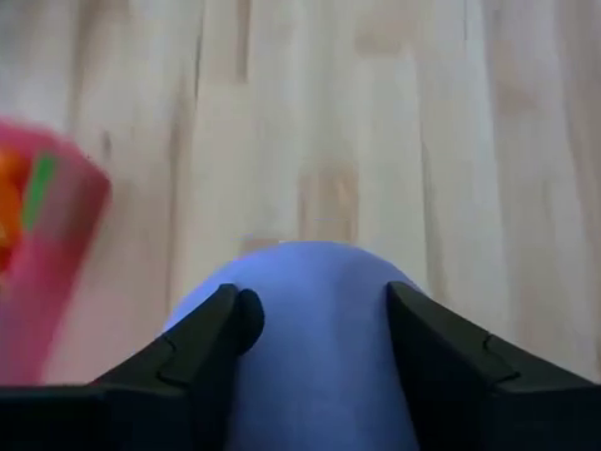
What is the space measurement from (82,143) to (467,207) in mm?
326

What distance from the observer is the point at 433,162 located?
0.286 m

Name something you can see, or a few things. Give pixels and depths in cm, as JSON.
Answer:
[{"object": "purple dark-dotted die", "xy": [309, 375], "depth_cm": 8.3}]

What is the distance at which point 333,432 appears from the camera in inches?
3.11

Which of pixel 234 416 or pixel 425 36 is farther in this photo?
pixel 425 36

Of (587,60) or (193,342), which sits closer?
(193,342)

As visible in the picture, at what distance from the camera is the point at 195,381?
61 mm

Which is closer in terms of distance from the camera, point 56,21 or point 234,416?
point 234,416

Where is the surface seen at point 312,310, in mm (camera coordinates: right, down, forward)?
(2, 19, 90)

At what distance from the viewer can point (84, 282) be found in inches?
12.76

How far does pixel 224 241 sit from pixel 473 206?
177 mm

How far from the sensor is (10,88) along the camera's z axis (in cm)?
39.4

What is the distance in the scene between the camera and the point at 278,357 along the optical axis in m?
0.086

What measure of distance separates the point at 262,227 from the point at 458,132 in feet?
0.504

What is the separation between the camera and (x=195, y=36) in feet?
1.166

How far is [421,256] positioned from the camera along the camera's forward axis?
0.903ft

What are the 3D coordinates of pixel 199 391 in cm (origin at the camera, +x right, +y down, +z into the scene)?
(-1.6, 2.6, 6.3)

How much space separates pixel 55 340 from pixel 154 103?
21.5cm
